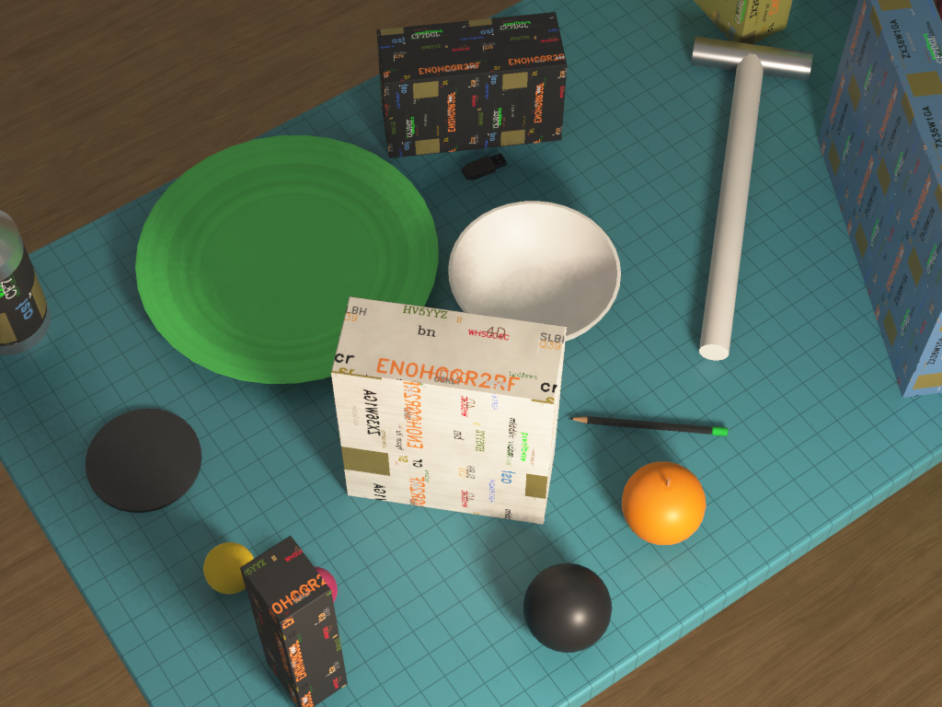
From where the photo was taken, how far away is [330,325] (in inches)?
55.53

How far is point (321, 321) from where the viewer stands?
1412 millimetres

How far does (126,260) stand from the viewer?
145.0 cm

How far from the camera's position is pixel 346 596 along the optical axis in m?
1.285

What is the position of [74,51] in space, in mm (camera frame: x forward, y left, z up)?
(2828, 677, 517)

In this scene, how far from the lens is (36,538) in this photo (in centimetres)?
235.2

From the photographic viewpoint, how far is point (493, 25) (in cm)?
145.5

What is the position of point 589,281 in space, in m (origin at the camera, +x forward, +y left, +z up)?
(1.424, -0.102, 0.062)

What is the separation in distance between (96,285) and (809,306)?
61.7cm

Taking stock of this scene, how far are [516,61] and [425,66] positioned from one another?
7.9cm

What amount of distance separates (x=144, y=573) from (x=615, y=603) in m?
0.369

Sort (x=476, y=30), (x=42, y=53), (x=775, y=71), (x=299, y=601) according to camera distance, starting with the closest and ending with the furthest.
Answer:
(x=299, y=601), (x=476, y=30), (x=775, y=71), (x=42, y=53)

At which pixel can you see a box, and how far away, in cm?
(472, 84), 143.6 cm

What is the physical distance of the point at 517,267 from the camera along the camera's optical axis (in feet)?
4.730

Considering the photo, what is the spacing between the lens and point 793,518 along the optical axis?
1.321 meters

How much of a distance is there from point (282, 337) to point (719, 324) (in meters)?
0.369

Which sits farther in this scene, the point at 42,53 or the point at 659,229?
the point at 42,53

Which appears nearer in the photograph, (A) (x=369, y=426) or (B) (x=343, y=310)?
(A) (x=369, y=426)
